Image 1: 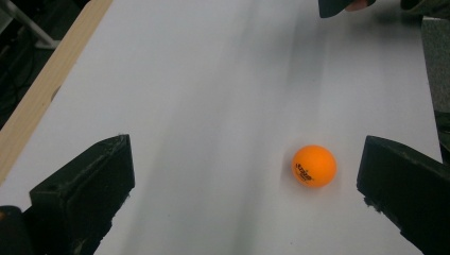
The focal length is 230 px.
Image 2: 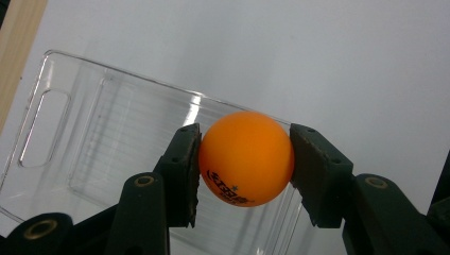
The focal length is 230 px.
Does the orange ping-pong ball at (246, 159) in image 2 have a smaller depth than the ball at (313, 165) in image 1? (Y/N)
Y
